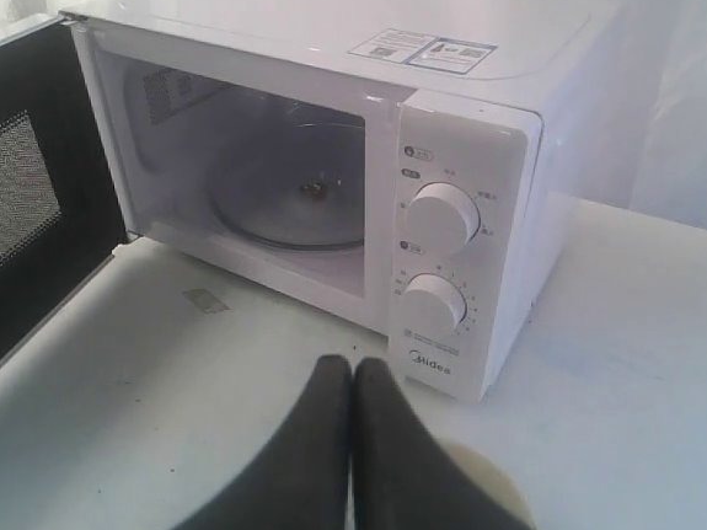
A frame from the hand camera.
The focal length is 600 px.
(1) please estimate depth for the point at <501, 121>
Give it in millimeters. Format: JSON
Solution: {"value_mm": 349}
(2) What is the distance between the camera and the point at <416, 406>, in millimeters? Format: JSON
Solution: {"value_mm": 504}
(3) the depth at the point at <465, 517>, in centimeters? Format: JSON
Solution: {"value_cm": 6.9}
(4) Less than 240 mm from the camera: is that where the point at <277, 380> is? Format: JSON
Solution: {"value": false}
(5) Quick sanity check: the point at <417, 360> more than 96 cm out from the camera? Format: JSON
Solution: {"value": false}
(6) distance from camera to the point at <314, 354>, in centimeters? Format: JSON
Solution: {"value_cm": 55.0}
